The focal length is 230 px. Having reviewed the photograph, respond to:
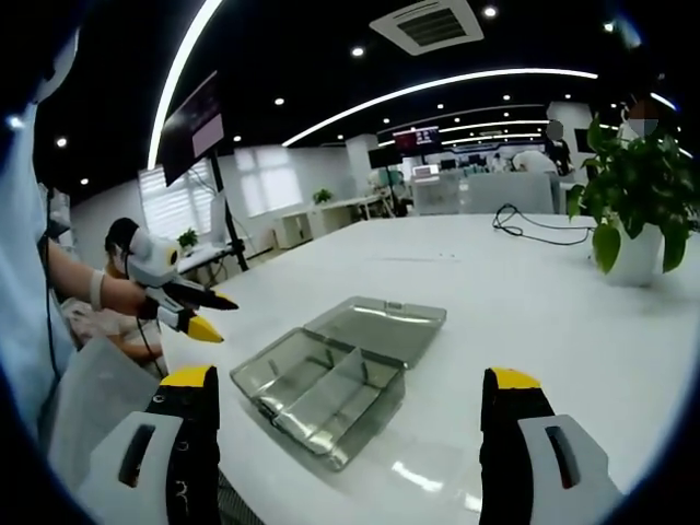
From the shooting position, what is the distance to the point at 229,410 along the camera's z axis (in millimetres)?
216

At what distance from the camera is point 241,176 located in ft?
14.524

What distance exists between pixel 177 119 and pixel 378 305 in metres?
1.248

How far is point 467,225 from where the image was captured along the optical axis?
0.780m

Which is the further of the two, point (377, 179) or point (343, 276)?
point (377, 179)

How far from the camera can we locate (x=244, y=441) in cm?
17.3

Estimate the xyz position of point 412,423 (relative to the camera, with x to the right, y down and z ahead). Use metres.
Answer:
(0.057, 0.144, 0.173)

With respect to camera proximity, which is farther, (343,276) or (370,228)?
(370,228)

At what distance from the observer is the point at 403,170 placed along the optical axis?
3.833 metres

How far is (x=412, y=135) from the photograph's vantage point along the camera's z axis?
2.367m

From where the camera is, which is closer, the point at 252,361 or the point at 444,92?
the point at 252,361

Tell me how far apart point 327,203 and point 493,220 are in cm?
375.5

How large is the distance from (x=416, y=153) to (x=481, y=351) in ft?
8.928

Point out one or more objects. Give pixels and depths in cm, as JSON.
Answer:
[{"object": "box", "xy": [329, 383], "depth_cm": 20.0}]

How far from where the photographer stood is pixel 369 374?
0.760 feet

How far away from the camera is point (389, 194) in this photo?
152.89 inches

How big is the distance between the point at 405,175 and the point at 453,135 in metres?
2.859

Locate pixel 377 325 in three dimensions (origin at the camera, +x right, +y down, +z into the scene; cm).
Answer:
(3.6, 7.7, 30.0)
